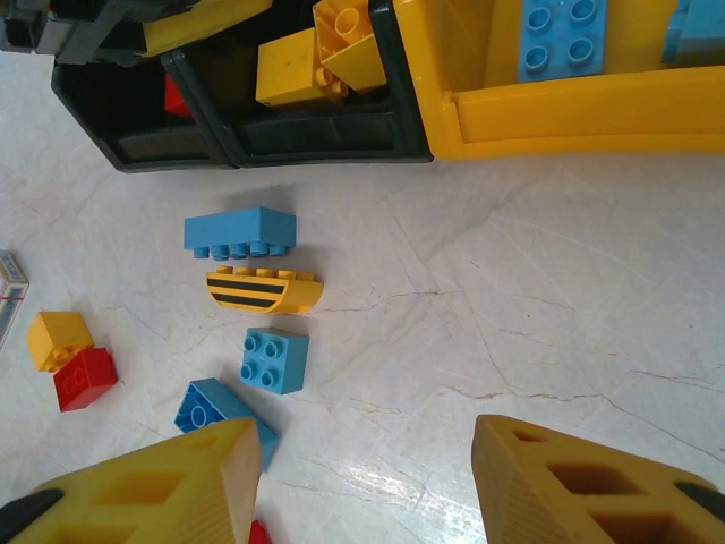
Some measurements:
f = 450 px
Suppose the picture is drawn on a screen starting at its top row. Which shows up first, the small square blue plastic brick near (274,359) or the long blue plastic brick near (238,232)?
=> the long blue plastic brick
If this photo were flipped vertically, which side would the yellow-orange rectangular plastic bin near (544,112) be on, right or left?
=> right
